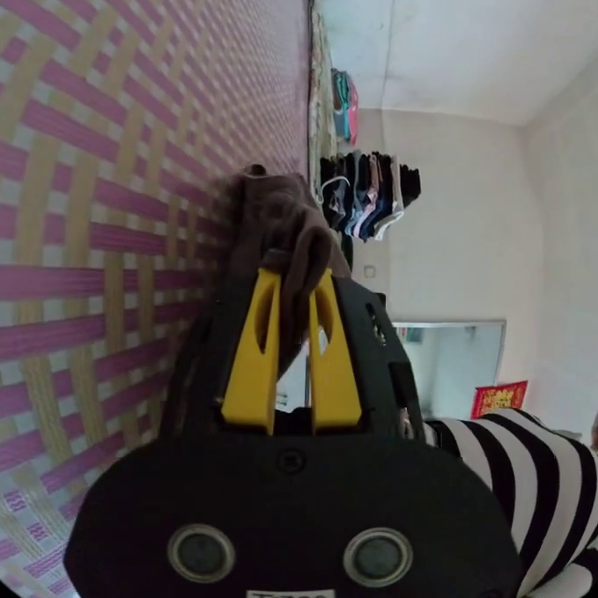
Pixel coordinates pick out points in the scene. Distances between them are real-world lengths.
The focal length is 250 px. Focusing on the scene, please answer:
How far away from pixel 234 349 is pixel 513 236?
266.5 centimetres

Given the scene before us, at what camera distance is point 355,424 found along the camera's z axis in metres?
0.07

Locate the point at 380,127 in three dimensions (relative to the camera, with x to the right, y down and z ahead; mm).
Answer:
(757, -1550, 1836)

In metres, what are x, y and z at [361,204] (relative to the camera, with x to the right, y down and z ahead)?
(0.242, -0.358, 0.887)

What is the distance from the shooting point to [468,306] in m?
1.93

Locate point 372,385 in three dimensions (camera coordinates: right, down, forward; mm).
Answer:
(22, 27, 72)

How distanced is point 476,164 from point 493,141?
37.7 centimetres

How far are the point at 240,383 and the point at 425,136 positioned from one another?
8.358 ft

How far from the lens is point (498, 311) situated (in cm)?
186.7

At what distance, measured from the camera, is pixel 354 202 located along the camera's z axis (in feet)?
2.90

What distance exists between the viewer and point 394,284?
2.07 m

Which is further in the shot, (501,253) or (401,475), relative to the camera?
(501,253)

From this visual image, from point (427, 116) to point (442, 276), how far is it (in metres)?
1.52

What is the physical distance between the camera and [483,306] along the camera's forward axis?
1.89 m

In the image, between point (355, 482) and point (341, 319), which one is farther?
point (341, 319)

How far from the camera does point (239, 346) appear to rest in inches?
3.26

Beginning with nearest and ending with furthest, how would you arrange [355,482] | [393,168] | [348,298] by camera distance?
[355,482], [348,298], [393,168]

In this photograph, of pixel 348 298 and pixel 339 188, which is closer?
pixel 348 298

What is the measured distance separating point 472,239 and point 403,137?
111.3cm

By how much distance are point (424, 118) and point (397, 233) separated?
117.6cm

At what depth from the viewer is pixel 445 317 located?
199.0cm

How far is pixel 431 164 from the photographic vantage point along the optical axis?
1806 mm

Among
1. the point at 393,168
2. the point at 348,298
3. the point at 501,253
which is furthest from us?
the point at 501,253
